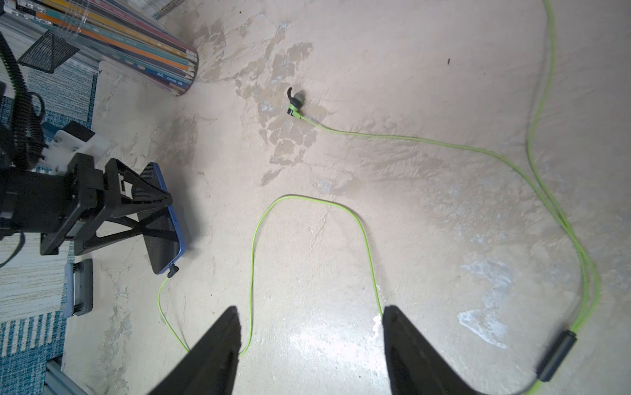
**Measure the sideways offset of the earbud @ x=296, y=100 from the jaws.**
Left: 0.020 m

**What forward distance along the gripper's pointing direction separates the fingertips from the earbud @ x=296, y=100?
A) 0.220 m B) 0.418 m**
A) 0.220 m

